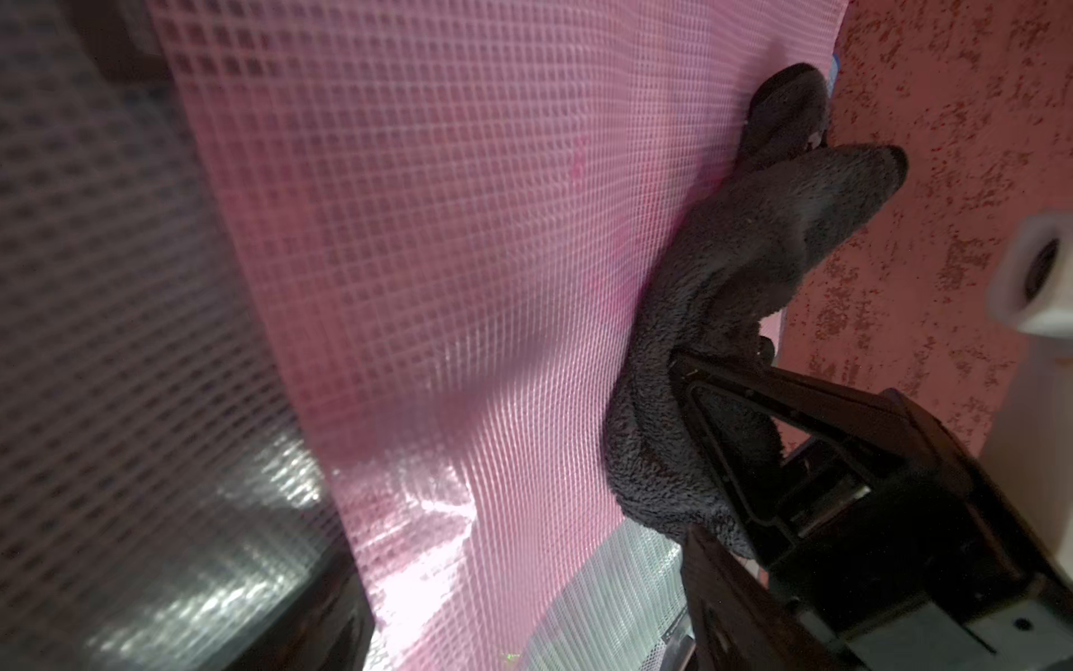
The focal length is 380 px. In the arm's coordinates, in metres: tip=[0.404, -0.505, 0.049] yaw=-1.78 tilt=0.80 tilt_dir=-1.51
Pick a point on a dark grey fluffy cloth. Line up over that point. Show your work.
Dark grey fluffy cloth: pixel (795, 199)
Spot straight below the gripper: (474, 496)
Offset right in the image: about 0.141 m
Offset up in the image: about 0.081 m
Image right, in the arm's axes = (cos(yaw), sin(yaw)) = (cos(-1.78), sin(-1.78)) = (-0.208, -0.978)
Image up, in the arm's axes = (-sin(yaw), cos(yaw)) = (0.978, -0.208)
Move = offset right * image right + offset up * image up = 0.141 * (-0.208, -0.978) + 0.081 * (0.978, -0.208) = (0.050, -0.155) m
New position = tip + move = (0.404, -0.505) + (0.050, -0.155) = (0.454, -0.660) m
Distance to move = sqrt(0.050^2 + (-0.155)^2) = 0.163 m
Already lined up (within 0.02 m)? 0.163 >= 0.02, so no
